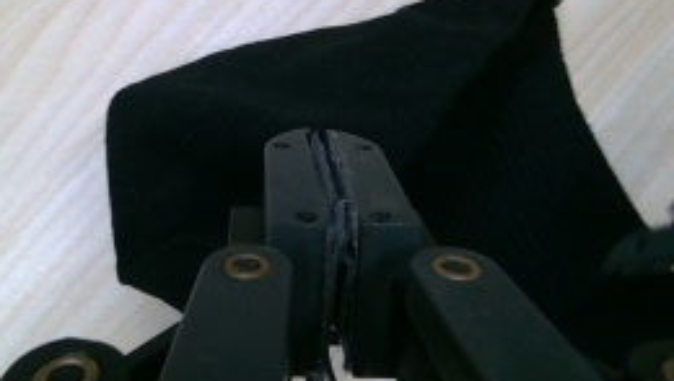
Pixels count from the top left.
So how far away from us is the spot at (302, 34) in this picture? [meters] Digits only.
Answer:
0.196
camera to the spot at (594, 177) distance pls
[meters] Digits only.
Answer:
0.193
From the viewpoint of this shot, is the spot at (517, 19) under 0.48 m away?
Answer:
yes
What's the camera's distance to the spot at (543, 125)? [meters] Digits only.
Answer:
0.195
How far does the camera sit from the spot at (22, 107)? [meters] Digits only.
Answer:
0.183
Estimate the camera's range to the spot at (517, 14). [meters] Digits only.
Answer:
0.201
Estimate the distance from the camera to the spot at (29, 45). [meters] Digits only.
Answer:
0.187
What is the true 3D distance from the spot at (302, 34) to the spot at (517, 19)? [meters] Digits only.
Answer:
0.075
